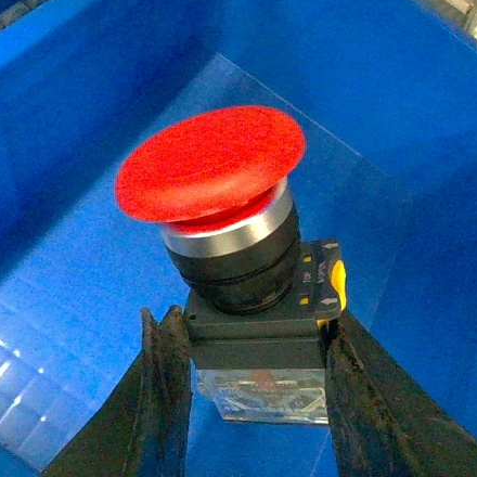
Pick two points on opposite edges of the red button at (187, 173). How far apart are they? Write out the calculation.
Physical span ≈ 3.6 cm
Edges: (117, 198), (301, 133)
Span in the image = √((301 - 117)² + (198 - 133)²) = 195 px
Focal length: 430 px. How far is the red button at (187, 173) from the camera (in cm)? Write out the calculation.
Distance from the camera = focal length · physical span / span in the image = 430 · 3.6 / 195 = 7.9 cm
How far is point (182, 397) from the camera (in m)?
0.081
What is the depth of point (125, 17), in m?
0.280
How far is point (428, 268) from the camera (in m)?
0.389
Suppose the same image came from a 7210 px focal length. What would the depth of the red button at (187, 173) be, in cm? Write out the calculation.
Distance from the camera = focal length · physical span / span in the image = 7210 · 3.6 / 195 = 133.1 cm
